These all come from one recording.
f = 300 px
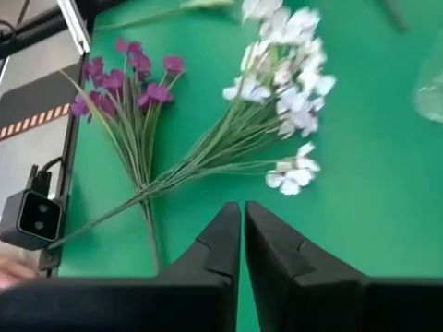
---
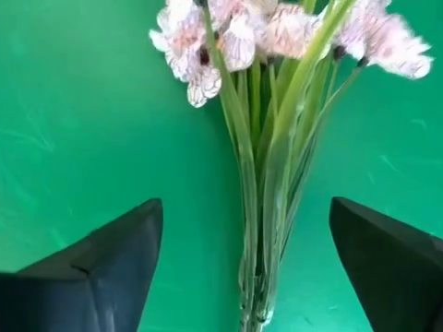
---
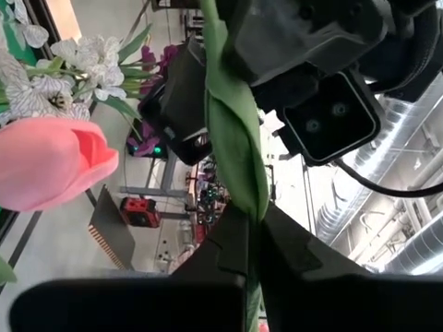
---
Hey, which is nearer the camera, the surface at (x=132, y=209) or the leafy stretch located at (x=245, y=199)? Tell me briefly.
The leafy stretch located at (x=245, y=199), I think.
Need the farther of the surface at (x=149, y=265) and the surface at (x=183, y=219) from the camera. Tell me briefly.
The surface at (x=149, y=265), I'd say.
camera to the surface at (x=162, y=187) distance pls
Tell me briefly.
Roughly 3.490 m from the viewpoint.
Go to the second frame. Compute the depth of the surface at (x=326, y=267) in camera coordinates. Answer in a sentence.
The depth is 0.151 m.
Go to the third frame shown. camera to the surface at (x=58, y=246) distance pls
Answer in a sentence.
That's 2.136 m.
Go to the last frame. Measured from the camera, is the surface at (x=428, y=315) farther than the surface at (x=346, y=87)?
No.
